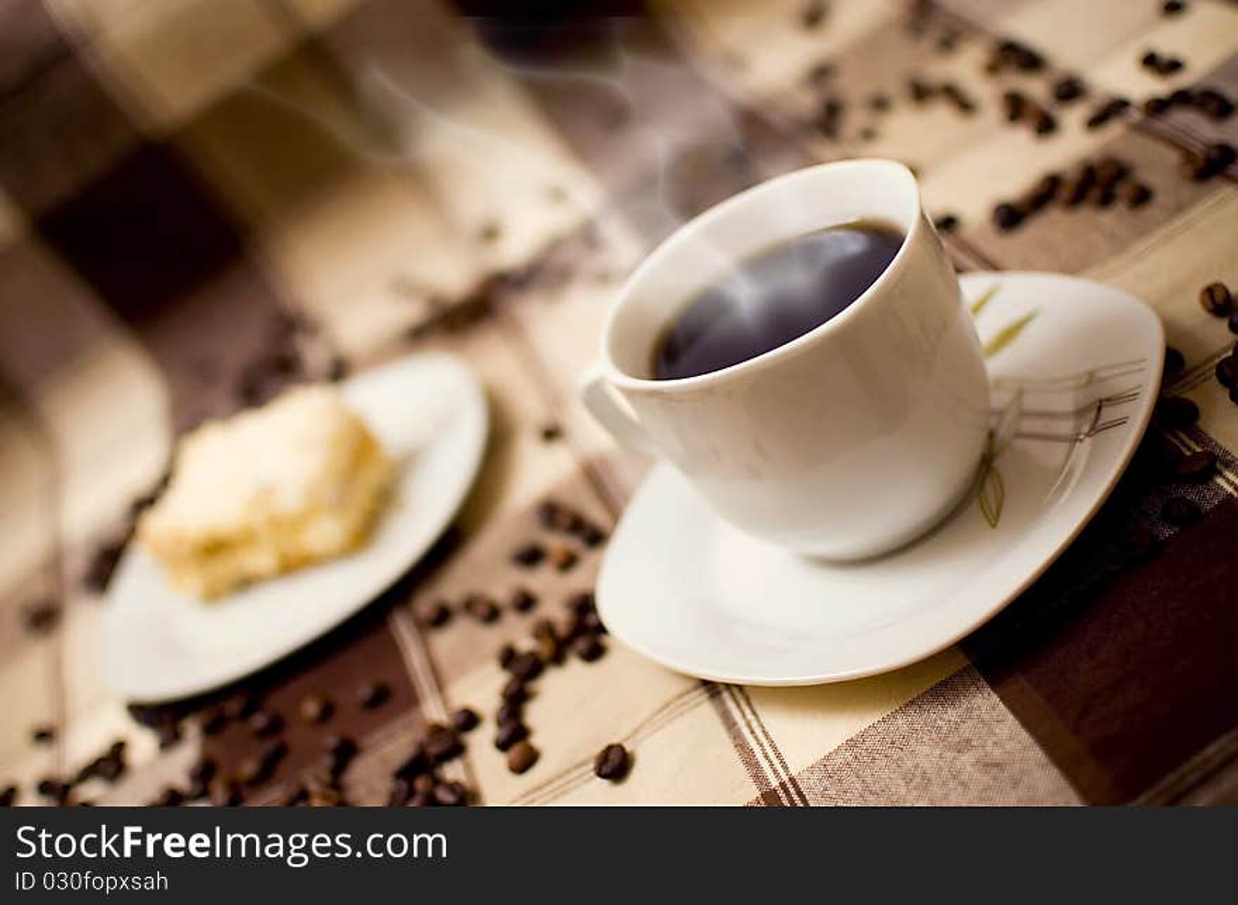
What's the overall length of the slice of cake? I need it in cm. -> About 7.9 cm.
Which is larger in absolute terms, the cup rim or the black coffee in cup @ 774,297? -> The cup rim wins.
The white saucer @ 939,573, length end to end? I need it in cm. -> Around 13.8 cm long.
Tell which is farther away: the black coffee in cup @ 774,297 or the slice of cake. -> Farther: the slice of cake
